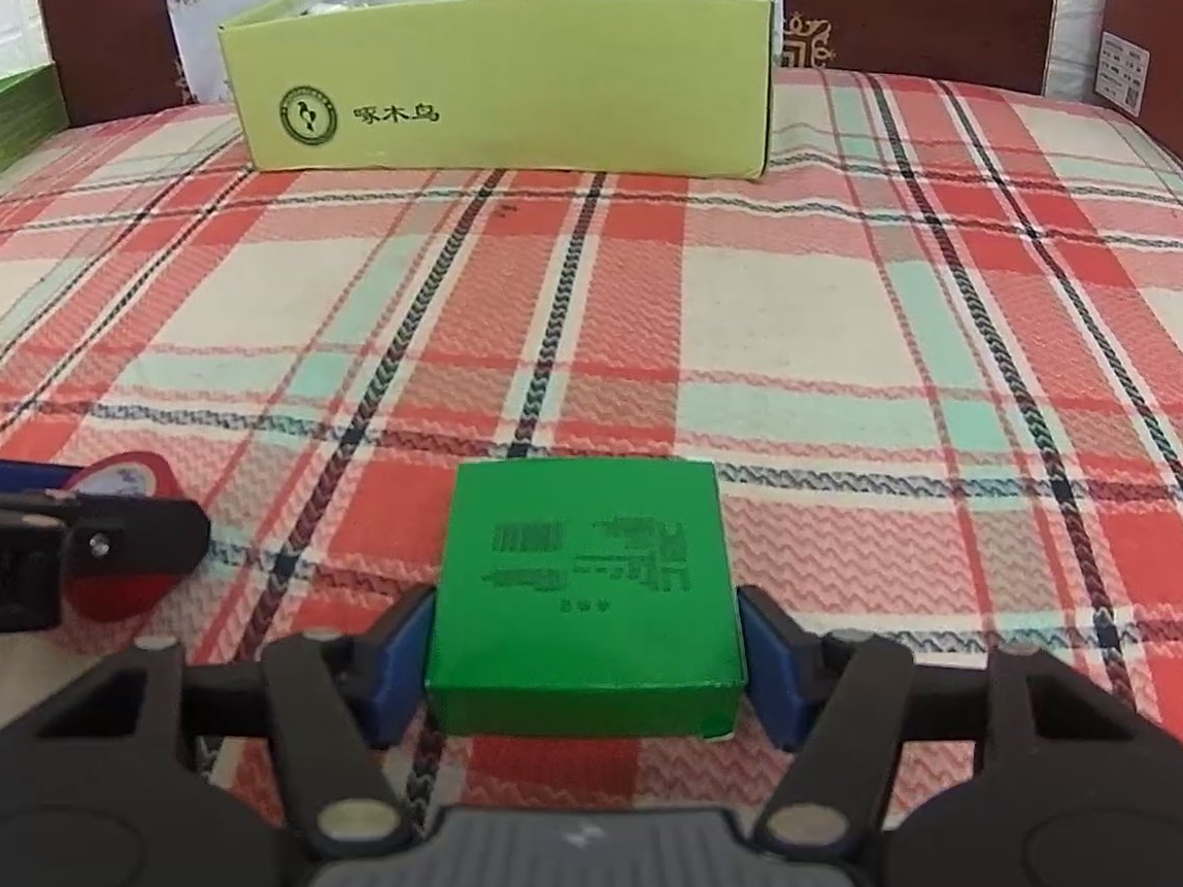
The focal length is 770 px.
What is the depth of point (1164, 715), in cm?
12.7
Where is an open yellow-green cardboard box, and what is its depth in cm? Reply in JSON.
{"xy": [509, 98], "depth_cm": 33.1}
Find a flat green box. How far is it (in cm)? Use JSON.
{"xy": [586, 603], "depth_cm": 12.9}
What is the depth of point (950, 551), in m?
0.173
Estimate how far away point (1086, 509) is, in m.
0.178
